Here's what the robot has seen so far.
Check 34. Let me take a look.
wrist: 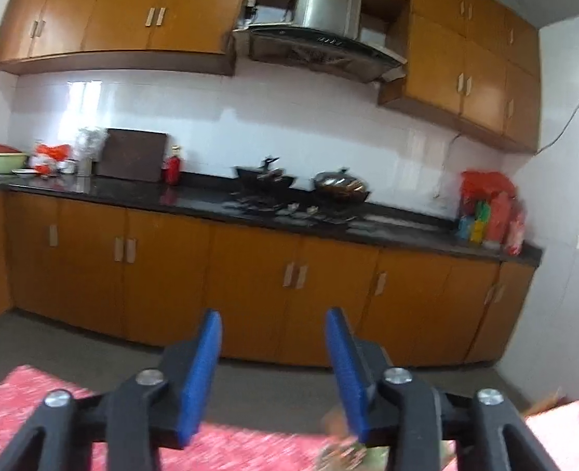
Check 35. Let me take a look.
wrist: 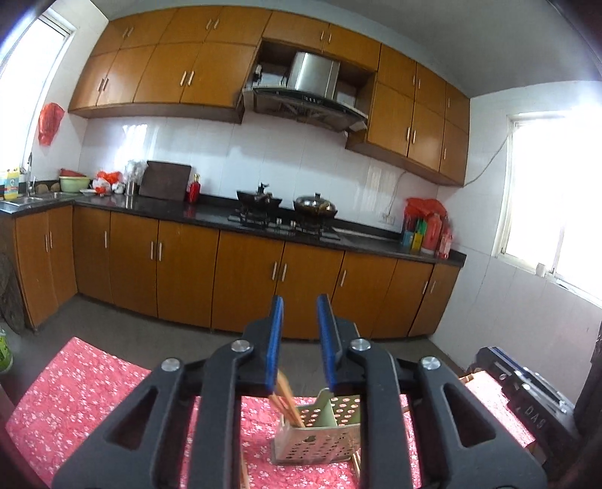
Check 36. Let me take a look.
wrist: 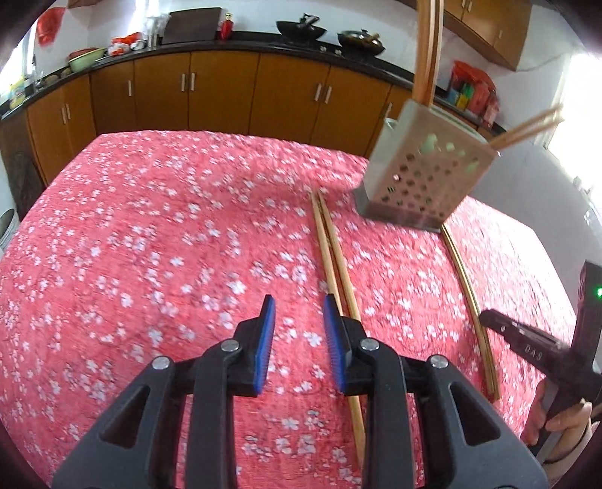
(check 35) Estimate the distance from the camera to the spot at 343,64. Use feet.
I'd estimate 4 feet.
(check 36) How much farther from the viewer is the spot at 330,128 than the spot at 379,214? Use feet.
It's 3 feet farther away.
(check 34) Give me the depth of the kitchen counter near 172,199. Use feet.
Its depth is about 4 feet.
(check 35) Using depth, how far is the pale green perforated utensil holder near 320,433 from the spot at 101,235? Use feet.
Best guess: 5 feet.
